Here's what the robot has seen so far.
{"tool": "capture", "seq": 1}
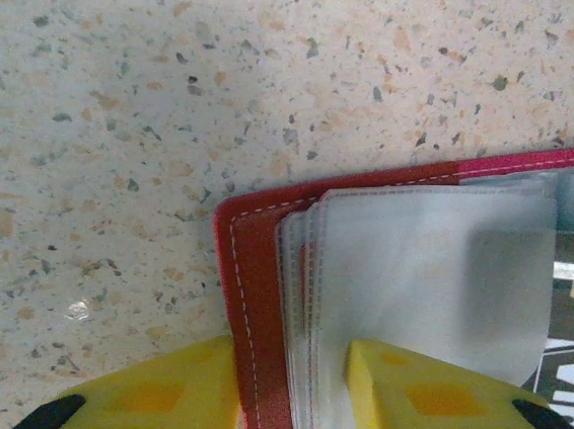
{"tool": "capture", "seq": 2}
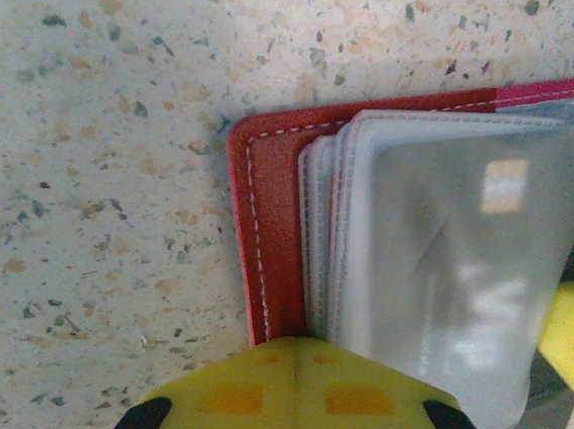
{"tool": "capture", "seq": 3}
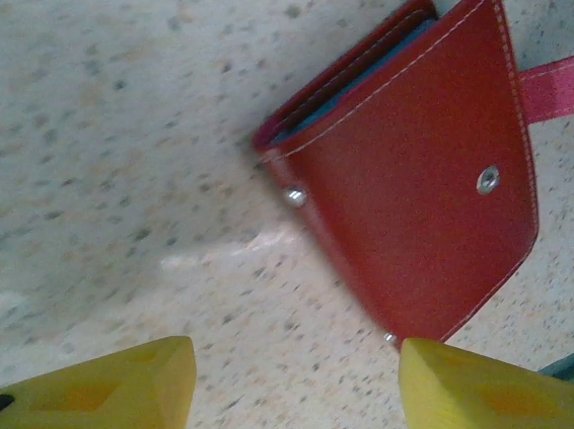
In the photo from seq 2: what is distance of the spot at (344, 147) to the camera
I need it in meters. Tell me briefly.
The spot at (344, 147) sits 0.070 m from the camera.

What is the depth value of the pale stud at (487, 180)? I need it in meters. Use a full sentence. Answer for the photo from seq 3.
The pale stud at (487, 180) lies at roughly 0.128 m from the camera.

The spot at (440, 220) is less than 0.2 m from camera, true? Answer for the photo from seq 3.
yep

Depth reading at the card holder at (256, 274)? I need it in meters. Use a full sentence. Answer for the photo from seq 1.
The distance from the camera to the card holder at (256, 274) is 0.083 m.

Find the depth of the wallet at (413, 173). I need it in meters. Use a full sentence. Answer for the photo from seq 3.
In camera coordinates, the wallet at (413, 173) has a depth of 0.113 m.

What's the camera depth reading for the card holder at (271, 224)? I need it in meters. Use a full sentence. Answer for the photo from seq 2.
The camera sees the card holder at (271, 224) at a depth of 0.078 m.

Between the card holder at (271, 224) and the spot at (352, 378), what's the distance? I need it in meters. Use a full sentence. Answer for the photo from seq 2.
The direct distance between the card holder at (271, 224) and the spot at (352, 378) works out to 0.032 m.

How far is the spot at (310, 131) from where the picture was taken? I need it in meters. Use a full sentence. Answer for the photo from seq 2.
The estimated depth of the spot at (310, 131) from the camera is 0.074 m.

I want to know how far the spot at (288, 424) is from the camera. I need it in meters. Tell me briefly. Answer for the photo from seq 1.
The depth at the spot at (288, 424) is 0.096 m.

